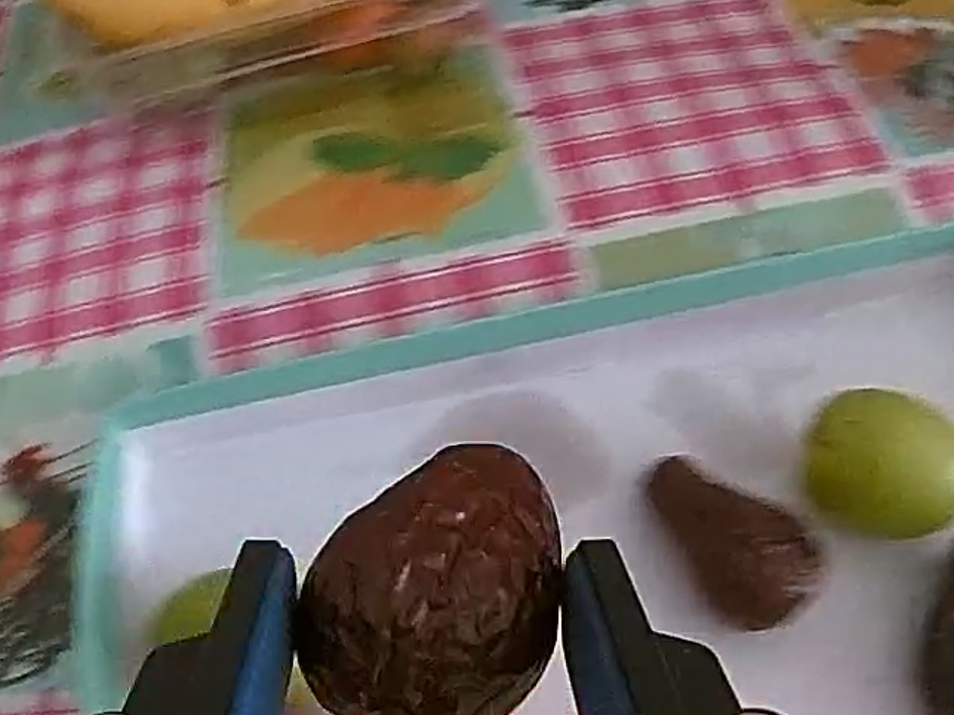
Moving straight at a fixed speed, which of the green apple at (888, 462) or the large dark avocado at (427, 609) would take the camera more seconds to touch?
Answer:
the green apple
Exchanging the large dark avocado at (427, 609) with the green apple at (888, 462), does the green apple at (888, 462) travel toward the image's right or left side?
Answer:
left
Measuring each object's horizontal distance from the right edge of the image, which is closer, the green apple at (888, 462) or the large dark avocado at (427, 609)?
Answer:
the green apple
